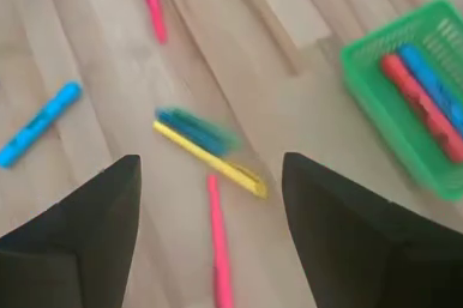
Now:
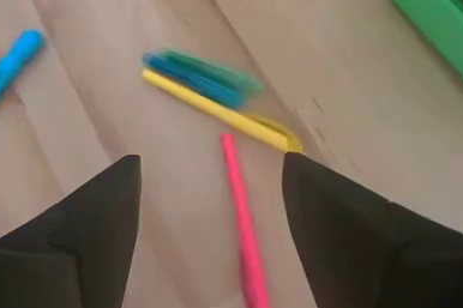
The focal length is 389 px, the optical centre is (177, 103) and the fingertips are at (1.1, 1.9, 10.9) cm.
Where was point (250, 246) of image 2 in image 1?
[222, 263]
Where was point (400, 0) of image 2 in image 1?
[350, 85]
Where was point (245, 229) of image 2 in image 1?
[219, 249]
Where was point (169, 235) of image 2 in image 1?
[163, 251]
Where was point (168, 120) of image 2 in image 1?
[169, 161]
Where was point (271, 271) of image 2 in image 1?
[237, 283]
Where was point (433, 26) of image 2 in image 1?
[369, 109]
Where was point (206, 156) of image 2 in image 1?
[195, 191]
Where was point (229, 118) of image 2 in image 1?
[214, 163]
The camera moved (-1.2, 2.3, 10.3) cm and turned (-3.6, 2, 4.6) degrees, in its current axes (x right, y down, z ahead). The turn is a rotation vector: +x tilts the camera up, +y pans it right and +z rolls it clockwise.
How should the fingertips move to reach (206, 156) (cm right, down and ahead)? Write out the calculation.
Same point in image 1: (195, 191)
Lens distortion: small, but the parallax is too slight for a reliable depth
Depth ≈ 29.7 cm
Right of the camera = (x - centre x) * depth / focal length = (206 - 177) * 29.7 / 389 = 2.2 cm
Down from the camera = (y - centre y) * depth / focal length = (156 - 103) * 29.7 / 389 = 4.0 cm
Offset = (right, down, depth) - fingertips = (2.2, 4.0, 29.7) - (1.1, 1.9, 10.9) = (1.1, 2.1, 18.8) cm
Between the fingers? no
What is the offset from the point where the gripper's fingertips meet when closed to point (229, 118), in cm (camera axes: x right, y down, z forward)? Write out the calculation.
Same point in image 1: (214, 163)
Lens distortion: small
With the camera's turn undone = (214, 163) rotated by (3.6, -2, -4.6) degrees = (204, 135)
Disparity in x = 204 - 229 = -25 px
Pixels from centre = 204 - 177 = 27 px
Depth = (focal length * move right - pixels from centre * move ahead) / disparity = (389 * (-1.2) - 27 * 10.3) / (-25) = (-466.8 - 278.1) / (-25) = -744.9 / (-25) = 29.8 cm
Right of the camera = (x - centre x) * depth / focal length = (229 - 177) * 29.8 / 389 = 4.0 cm
Down from the camera = (y - centre y) * depth / focal length = (118 - 103) * 29.8 / 389 = 1.1 cm
Offset = (right, down, depth) - fingertips = (4.0, 1.1, 29.8) - (1.1, 1.9, 10.9) = (2.9, -0.8, 18.9) cm
Between the fingers? no
